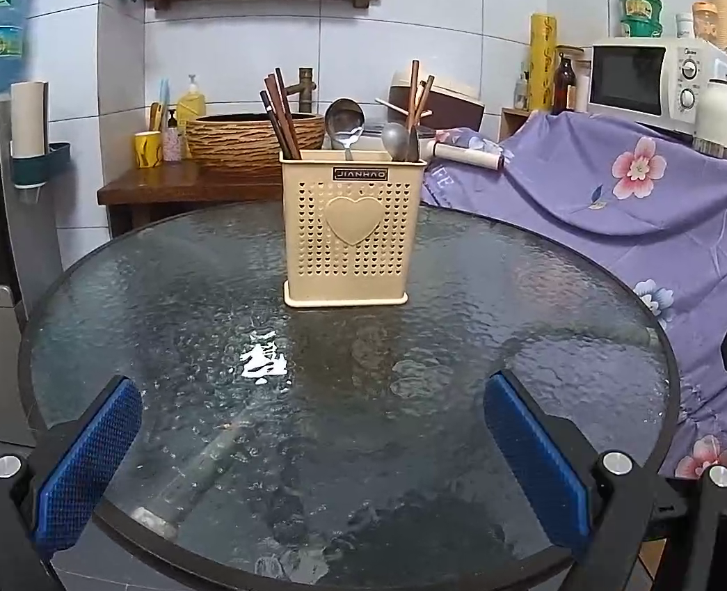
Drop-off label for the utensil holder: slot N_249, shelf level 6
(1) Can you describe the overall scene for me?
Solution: This looks like a kitchen area with a round table in the foreground and a utensil holder standing on it. Behind it are a wooden surface with a basket and bottles, a microwave, and a purple cloth draped on the right. Two blue-padded gripper fingers reach in from the bottom corners.
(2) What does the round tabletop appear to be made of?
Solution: The round tabletop appears to be made of textured glass.
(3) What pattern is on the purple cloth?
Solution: A floral pattern
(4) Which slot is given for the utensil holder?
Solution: The utensil holder should go in slot N_249.
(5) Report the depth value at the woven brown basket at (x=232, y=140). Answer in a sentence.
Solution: It's about 93.2 cm away.
